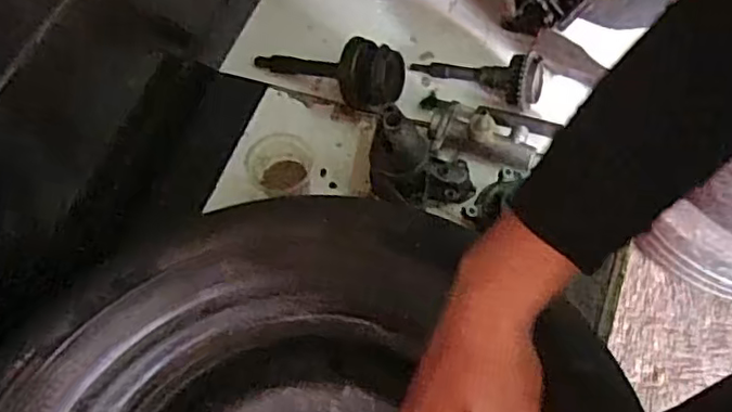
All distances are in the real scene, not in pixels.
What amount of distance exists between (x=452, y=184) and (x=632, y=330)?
0.807 metres

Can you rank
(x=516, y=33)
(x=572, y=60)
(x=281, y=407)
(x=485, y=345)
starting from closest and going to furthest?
(x=485, y=345), (x=281, y=407), (x=572, y=60), (x=516, y=33)

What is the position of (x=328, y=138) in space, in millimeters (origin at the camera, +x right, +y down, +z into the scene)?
(-43, -80, 799)

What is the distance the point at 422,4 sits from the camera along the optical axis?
2.887 ft

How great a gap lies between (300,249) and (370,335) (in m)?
0.097

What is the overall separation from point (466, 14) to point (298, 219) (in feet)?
1.491

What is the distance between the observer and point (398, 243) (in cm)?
52.6

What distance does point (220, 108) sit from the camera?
2.679ft

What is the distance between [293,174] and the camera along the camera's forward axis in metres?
0.722

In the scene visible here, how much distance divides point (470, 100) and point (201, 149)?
1.074 ft

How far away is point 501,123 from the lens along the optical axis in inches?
30.50

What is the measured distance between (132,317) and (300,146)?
25.3cm

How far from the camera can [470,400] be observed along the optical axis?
38.5 centimetres

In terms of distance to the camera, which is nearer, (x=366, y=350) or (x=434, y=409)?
(x=434, y=409)

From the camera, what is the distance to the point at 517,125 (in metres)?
0.768

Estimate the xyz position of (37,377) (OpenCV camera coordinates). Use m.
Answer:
(-0.234, 0.124, 0.500)

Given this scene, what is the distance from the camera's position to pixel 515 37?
84.8 cm

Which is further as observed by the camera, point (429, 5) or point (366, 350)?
point (429, 5)

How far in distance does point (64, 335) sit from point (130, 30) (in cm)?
43.6

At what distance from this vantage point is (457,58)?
2.729ft

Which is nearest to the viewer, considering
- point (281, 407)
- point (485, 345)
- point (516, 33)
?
point (485, 345)

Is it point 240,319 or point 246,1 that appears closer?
point 240,319

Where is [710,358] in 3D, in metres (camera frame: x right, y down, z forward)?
(0.705, 0.311, 1.271)
